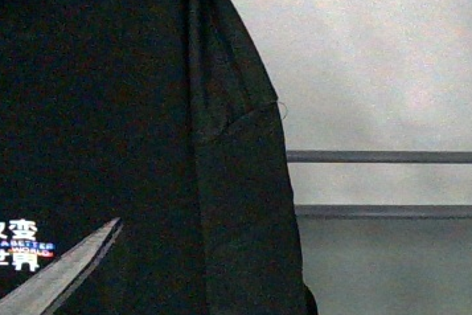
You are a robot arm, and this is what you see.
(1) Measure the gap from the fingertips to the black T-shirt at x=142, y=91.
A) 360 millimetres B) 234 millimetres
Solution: B
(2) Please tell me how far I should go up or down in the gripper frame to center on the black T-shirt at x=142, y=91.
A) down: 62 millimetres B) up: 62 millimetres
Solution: A
